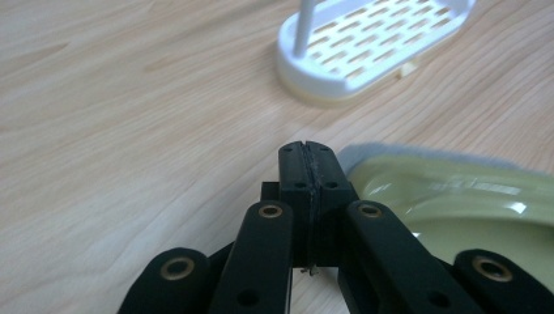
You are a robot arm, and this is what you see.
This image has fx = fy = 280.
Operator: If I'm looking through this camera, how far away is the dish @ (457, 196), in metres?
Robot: approximately 0.145 metres
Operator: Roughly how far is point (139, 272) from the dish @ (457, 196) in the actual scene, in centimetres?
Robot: approximately 16.4 centimetres
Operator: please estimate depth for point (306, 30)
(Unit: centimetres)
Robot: approximately 15.3 centimetres
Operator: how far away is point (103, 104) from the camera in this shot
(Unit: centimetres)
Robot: approximately 17.9 centimetres
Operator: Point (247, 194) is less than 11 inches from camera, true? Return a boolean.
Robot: true
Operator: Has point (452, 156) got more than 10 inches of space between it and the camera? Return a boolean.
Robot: false
